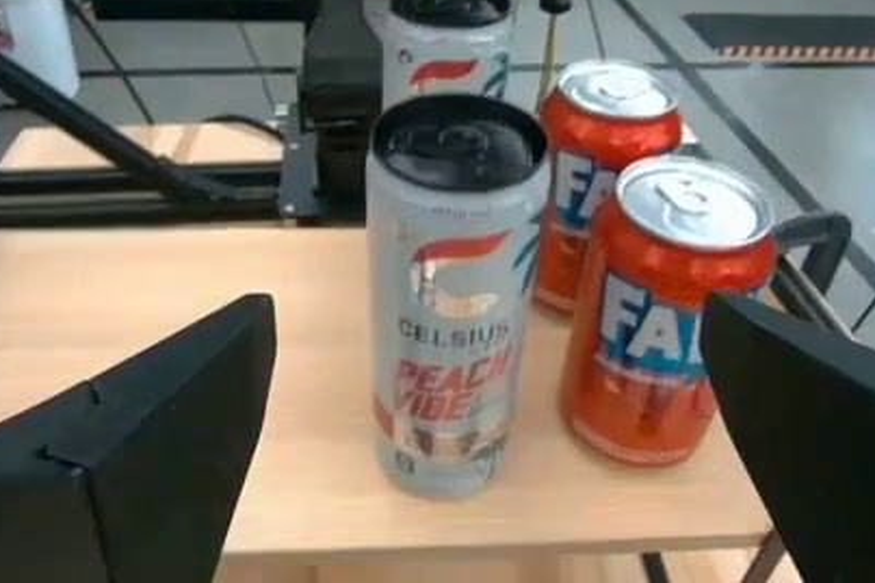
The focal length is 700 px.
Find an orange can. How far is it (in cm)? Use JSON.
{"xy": [683, 243], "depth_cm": 23.8}
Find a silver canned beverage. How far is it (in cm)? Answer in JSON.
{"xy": [458, 159], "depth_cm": 21.0}
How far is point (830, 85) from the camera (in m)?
2.874
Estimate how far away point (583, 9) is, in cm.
343.9
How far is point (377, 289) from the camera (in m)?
0.240
